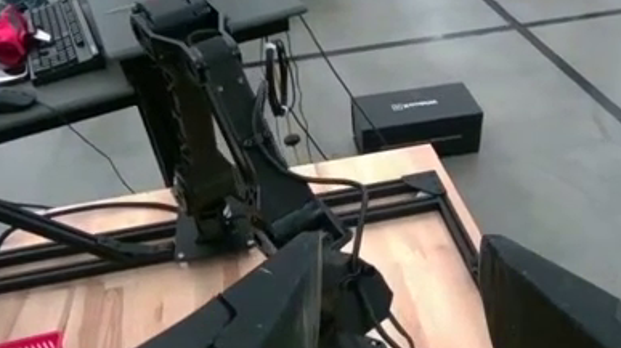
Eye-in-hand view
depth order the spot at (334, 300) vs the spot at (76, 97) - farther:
The spot at (76, 97)
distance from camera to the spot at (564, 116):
95 inches
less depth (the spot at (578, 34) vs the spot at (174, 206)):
The spot at (174, 206)
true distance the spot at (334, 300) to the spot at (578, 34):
125 inches
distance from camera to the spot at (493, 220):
77 inches
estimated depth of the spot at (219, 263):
32 inches
